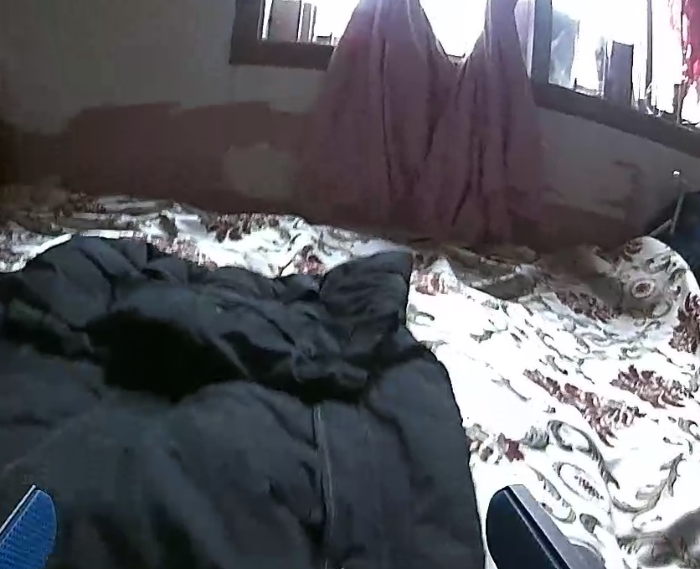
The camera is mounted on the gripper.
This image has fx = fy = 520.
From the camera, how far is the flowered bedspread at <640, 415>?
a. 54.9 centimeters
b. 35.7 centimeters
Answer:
a
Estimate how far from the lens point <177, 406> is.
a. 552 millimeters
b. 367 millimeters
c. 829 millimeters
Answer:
b
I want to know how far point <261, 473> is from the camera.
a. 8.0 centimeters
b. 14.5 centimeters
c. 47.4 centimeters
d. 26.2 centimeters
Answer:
d
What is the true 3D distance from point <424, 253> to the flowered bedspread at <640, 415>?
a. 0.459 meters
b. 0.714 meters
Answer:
b
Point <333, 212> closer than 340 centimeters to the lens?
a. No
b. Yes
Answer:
b
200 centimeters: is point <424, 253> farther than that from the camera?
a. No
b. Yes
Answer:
a
